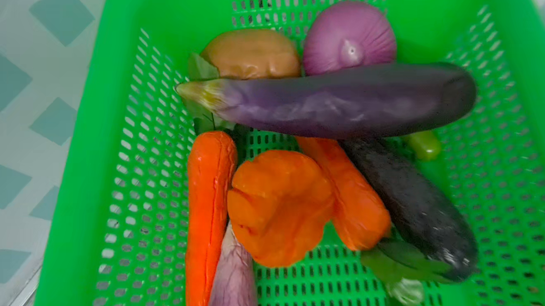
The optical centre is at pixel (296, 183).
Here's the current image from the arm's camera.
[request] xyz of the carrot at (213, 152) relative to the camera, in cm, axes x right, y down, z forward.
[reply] (-6.5, -1.7, 20.2)
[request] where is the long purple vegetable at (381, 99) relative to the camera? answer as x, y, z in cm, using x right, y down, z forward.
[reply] (5.1, -4.7, 18.0)
